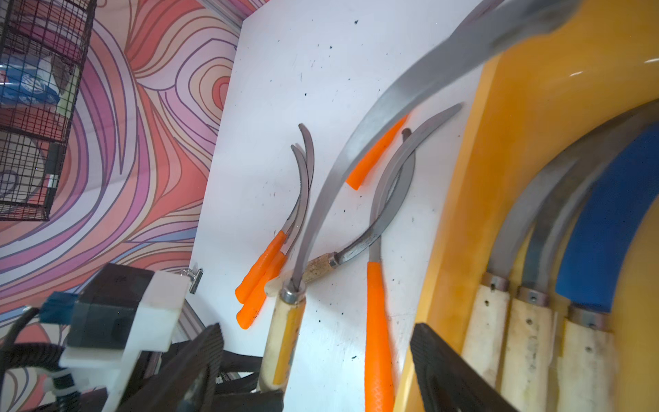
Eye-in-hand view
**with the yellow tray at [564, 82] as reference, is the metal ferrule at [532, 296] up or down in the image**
down

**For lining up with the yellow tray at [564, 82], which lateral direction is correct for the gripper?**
right

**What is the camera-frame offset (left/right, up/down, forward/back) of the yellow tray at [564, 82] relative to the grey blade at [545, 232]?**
2.2 centimeters to the right / 10.6 centimeters up / 0.8 centimeters forward

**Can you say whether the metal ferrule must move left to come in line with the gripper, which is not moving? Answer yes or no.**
yes

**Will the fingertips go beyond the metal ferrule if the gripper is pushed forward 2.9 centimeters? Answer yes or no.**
no

